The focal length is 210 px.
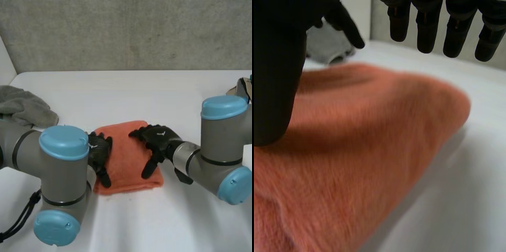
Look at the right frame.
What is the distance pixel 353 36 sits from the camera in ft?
0.662

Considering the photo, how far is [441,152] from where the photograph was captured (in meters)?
0.205

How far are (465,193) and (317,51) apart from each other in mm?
414

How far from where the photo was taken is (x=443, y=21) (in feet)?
2.134

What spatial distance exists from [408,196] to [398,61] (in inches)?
18.04

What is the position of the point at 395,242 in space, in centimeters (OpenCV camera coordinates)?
(1.0, 7.1, 12.5)

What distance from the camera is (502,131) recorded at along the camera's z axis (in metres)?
0.251

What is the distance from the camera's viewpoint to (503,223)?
0.459ft

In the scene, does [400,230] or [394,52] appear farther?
[394,52]

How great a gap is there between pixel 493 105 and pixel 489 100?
0.069 feet

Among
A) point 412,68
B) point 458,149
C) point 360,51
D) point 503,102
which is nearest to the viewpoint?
point 458,149

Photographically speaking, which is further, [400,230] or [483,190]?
[483,190]

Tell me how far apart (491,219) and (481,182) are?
3.6 centimetres

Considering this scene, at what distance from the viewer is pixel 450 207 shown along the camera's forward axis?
14.9cm

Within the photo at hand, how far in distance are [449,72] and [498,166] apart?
34.1cm

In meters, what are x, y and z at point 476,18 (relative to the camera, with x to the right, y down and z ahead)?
(0.279, -0.309, 0.577)

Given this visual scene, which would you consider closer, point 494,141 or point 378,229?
point 378,229

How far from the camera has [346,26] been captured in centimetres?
19.7

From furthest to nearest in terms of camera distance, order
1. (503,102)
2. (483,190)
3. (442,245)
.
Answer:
(503,102) > (483,190) > (442,245)

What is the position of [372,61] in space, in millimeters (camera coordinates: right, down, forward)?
(-20, -161, 518)

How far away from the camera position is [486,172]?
0.185 metres

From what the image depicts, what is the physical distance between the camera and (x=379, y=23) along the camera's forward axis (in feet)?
2.770

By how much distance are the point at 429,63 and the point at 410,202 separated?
48.2 centimetres
